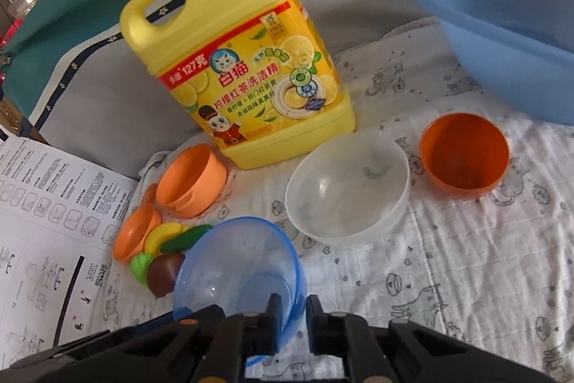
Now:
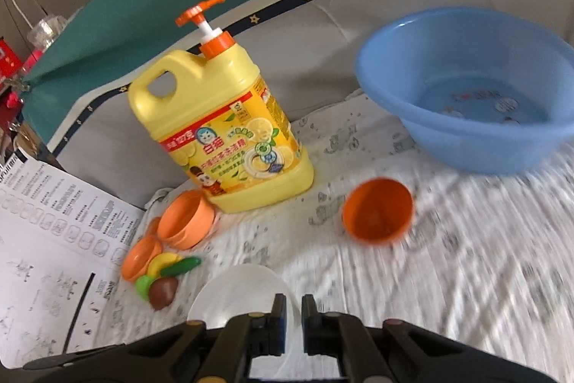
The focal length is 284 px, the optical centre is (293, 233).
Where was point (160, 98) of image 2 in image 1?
[160, 25]
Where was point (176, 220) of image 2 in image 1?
[178, 181]
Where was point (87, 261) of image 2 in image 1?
[74, 243]
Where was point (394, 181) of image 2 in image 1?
[476, 116]
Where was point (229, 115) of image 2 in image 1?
[258, 30]
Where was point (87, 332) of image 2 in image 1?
[78, 326]
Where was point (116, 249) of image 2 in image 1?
[107, 227]
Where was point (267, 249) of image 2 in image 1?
[307, 207]
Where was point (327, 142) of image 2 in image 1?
[369, 82]
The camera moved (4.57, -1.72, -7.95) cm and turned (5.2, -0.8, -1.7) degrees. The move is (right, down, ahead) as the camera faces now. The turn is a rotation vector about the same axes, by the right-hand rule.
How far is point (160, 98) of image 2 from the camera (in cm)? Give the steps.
Match in image 1: (160, 25)
Lens distortion: too large to triangulate
Depth ≈ 28.3 cm
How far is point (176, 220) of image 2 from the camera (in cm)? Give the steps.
Match in image 1: (178, 181)
Lens distortion: too large to triangulate
Depth ≈ 43.6 cm
